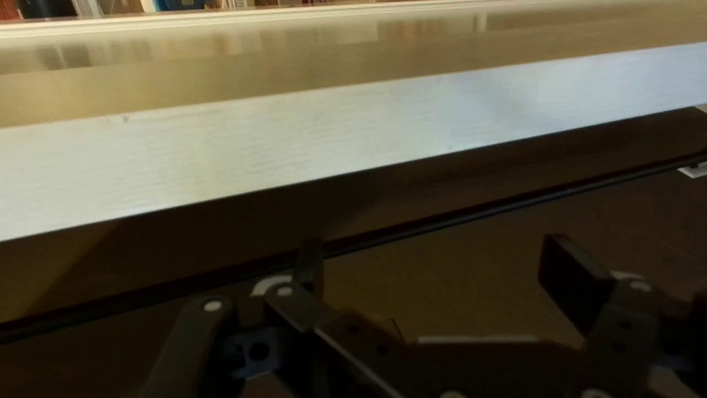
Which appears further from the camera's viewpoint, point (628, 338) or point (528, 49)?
point (528, 49)

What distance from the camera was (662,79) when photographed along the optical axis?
0.202m

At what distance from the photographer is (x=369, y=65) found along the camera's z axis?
0.175 m

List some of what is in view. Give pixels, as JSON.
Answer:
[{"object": "thin black pole", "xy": [441, 222]}]

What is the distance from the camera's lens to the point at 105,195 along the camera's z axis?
0.429 feet

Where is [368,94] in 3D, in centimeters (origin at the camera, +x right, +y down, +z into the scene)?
(0.5, -3.9, 14.8)

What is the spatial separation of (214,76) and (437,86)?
0.088m

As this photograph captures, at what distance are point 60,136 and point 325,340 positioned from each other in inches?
3.84

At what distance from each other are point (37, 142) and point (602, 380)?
0.494 feet

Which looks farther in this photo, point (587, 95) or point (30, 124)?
point (587, 95)

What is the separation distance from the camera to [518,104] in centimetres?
17.6

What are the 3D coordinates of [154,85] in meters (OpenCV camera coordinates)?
(-0.075, -0.043, 0.152)

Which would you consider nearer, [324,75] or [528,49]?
[324,75]

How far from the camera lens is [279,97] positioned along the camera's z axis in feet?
0.446

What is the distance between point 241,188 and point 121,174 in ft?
0.124

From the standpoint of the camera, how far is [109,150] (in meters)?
0.125

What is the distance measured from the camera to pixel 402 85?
0.494 ft

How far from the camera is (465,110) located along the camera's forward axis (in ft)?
0.549
